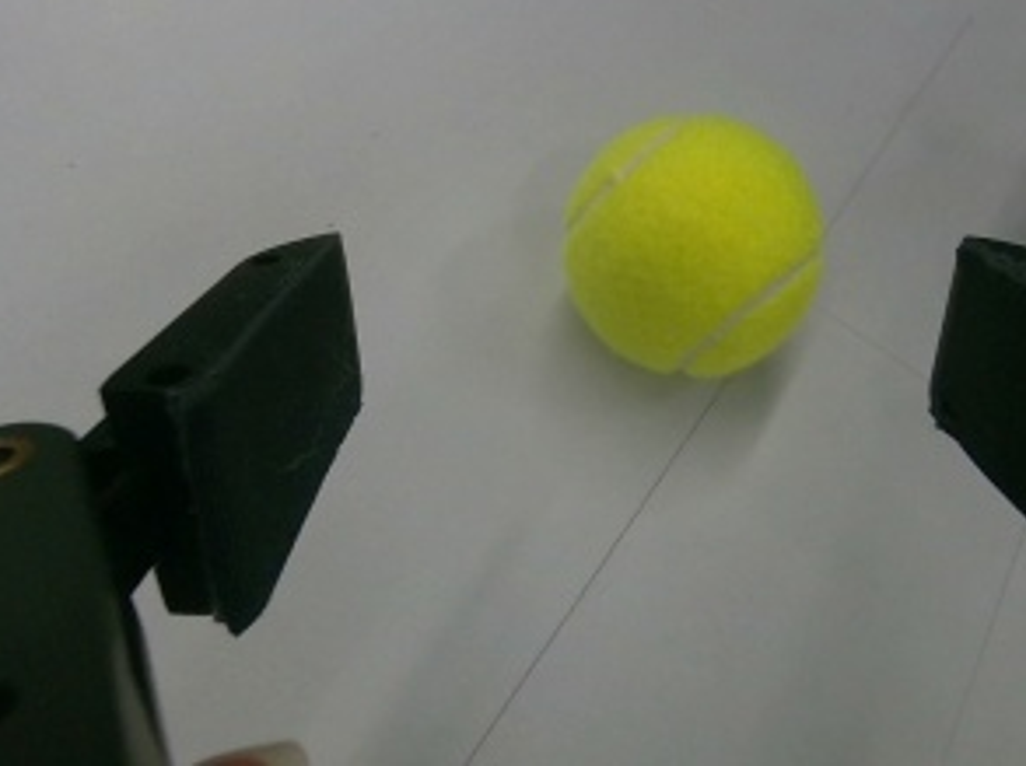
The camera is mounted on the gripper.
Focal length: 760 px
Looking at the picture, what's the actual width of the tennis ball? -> about 6.2 centimetres
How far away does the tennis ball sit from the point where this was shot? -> about 16.9 centimetres
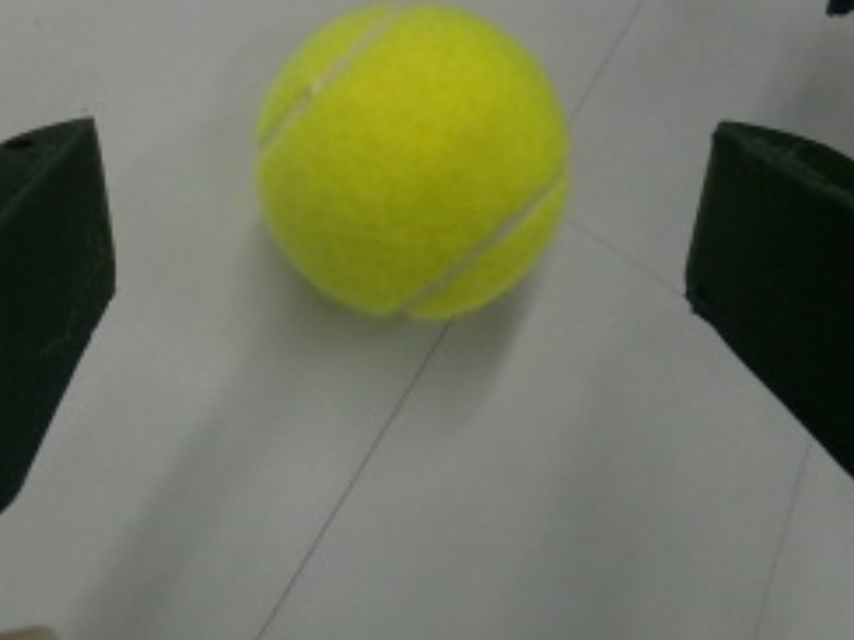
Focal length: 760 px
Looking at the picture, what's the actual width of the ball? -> about 6.2 centimetres
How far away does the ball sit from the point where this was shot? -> about 13.5 centimetres
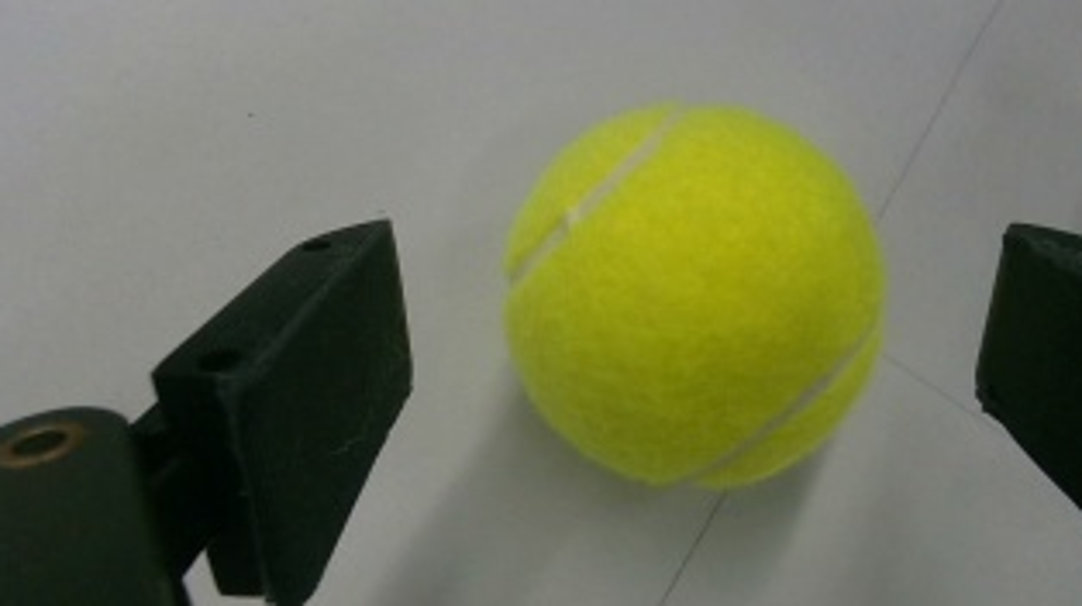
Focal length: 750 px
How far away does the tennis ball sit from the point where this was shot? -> about 10.4 centimetres
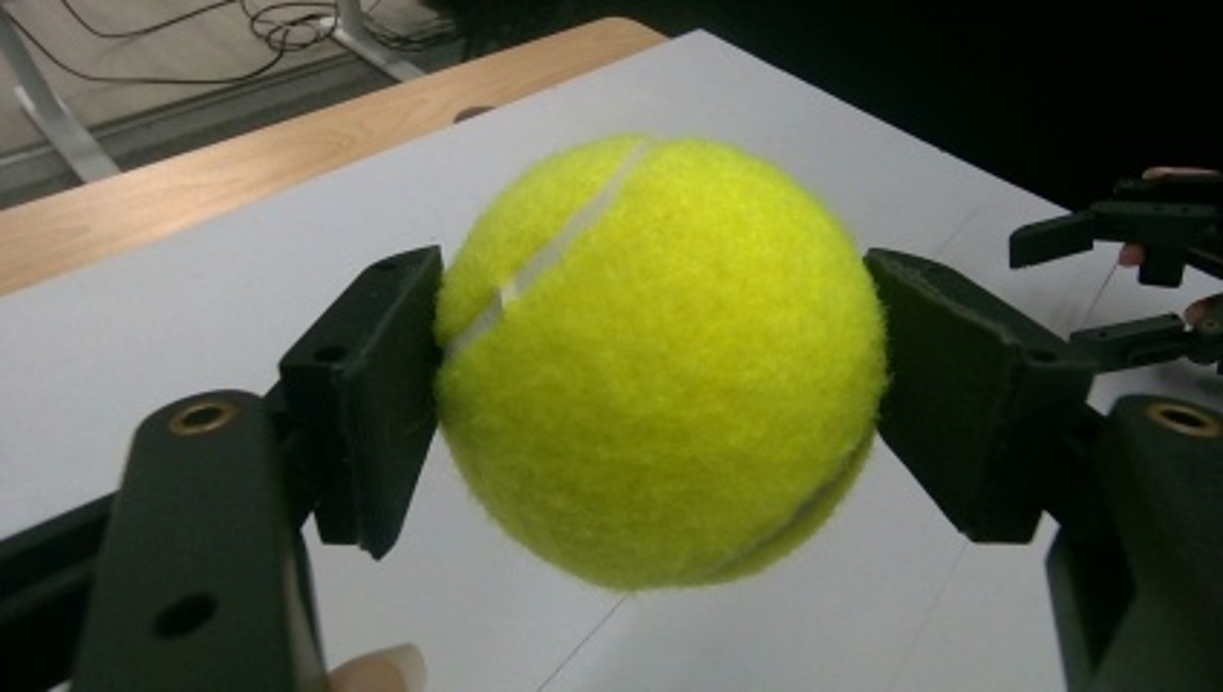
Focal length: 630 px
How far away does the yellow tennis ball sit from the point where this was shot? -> about 7.8 centimetres
